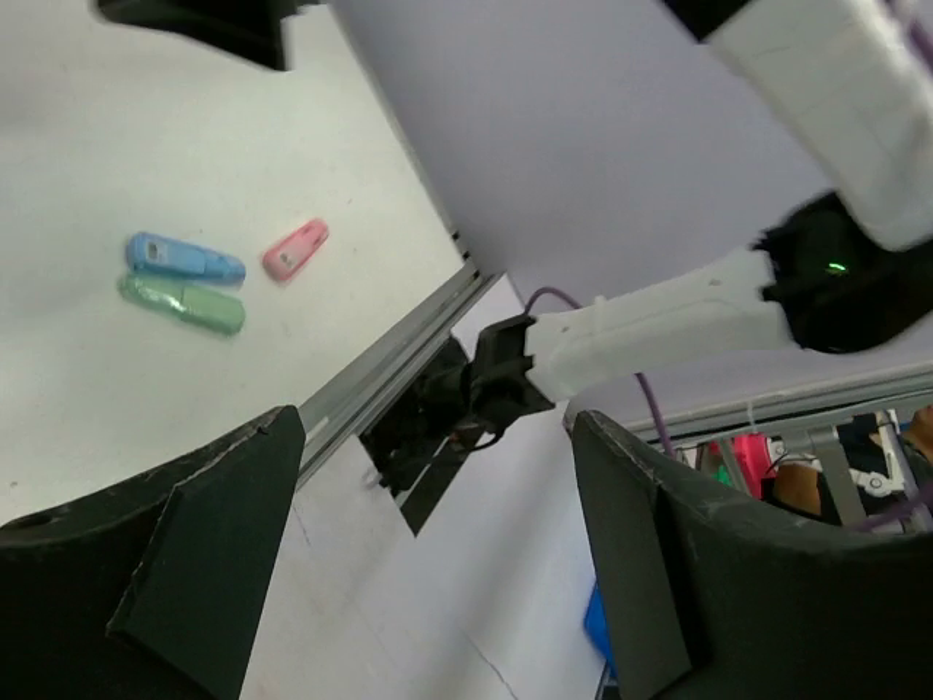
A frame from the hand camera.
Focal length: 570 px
- Which of the image's two halves, right or left, should you print if you want the blue case @ 153,254 in the print?
a. left
b. right
- a
- Suppose two grippers wait at opposite side edges of the image. Which one, right or left, has the shorter reach to the blue case @ 153,254?
a. right
b. left
- b
- Compared with the right side of the image, does the left side show less or more of the green case @ 201,306?
a. less
b. more
- b
